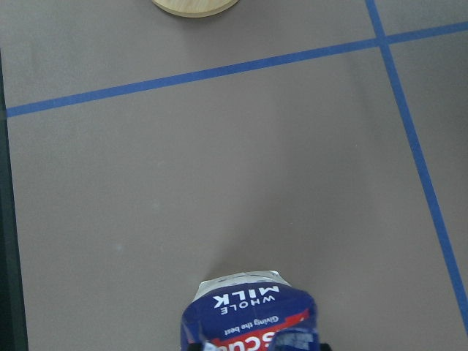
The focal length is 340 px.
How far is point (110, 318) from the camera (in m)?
0.307
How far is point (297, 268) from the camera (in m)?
0.317
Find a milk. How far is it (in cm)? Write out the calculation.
Position in the image: (248, 315)
Opposite edges: (184, 310), (316, 310)
Size in pixels = 316 - 184 = 132 px
Real size ≈ 7.5 cm
Distance from the camera = focal length · real size / size in pixels = 340 · 7.5 / 132 = 19.3 cm
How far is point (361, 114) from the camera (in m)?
0.344
